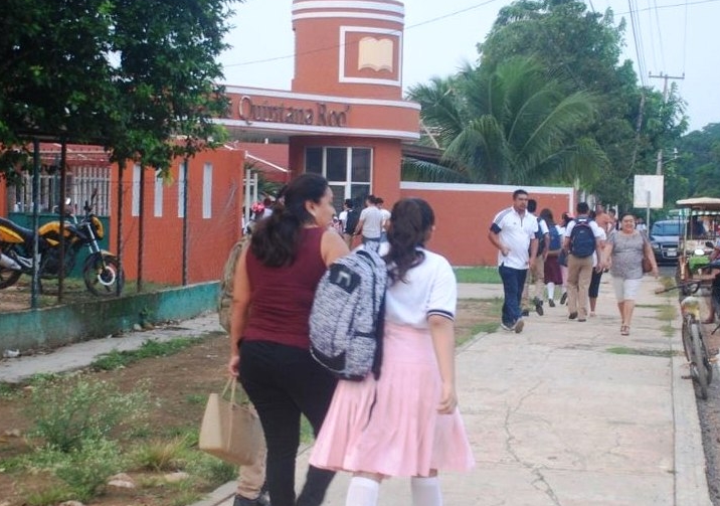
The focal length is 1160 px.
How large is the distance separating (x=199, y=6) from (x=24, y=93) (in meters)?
2.19

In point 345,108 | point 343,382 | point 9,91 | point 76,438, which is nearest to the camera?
point 343,382

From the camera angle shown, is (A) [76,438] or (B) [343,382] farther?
(A) [76,438]

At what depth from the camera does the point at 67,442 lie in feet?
24.8

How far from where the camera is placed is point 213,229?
20210mm

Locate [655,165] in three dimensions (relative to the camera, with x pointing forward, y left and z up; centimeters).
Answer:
(6591, -1679, 498)

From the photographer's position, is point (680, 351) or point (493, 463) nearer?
point (493, 463)

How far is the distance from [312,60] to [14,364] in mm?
21123

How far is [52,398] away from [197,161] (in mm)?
12925

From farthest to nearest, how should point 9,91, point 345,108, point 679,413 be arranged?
1. point 345,108
2. point 9,91
3. point 679,413

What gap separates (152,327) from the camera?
15.5 m

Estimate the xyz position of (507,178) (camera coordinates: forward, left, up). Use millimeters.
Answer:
(35697, -4531, 2288)

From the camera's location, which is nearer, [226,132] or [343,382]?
[343,382]

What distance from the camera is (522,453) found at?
8099 mm

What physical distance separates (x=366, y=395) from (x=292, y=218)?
0.93 m

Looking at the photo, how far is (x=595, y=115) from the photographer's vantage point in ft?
135

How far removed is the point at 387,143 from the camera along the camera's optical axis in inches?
1260

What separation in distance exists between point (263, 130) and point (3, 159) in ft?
58.7

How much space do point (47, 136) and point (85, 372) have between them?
2.90m

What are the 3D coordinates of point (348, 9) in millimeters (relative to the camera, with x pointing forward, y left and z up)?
(31321, 311, 6552)

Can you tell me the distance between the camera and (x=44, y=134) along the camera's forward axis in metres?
12.6

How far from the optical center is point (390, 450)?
4.98m

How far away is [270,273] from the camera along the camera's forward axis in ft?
17.8
